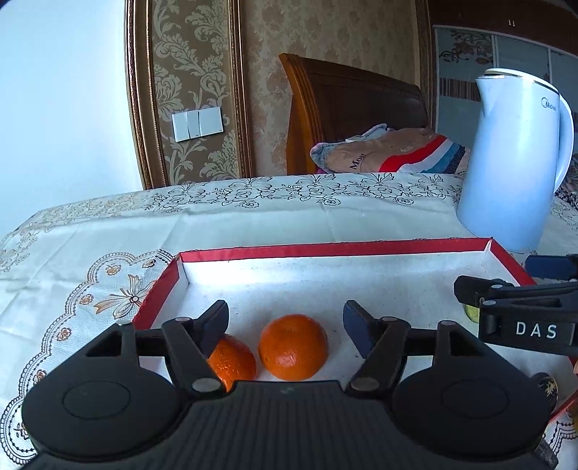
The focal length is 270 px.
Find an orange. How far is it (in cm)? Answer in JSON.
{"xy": [293, 346], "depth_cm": 14.3}
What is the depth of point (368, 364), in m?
0.07
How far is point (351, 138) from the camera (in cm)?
124.0
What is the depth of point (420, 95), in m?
2.08
